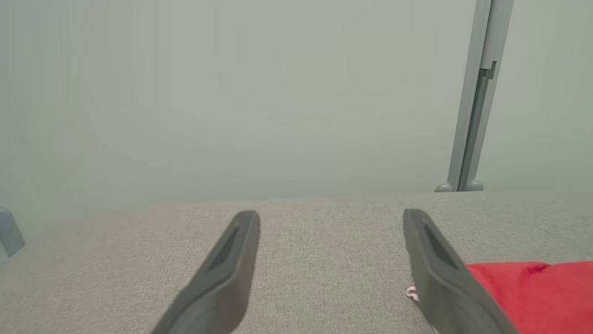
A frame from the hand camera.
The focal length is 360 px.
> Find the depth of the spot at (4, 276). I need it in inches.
It's roughly 15.2 inches from the lens.
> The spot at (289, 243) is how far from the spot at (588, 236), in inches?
13.1 inches
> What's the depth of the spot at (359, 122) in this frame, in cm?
It's roughly 73.8 centimeters from the lens.
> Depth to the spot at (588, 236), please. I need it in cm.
Looks like 35.7 centimeters.
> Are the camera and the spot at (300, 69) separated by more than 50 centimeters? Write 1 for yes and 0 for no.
1
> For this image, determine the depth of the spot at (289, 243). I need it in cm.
Somewhere near 38.8 centimeters.
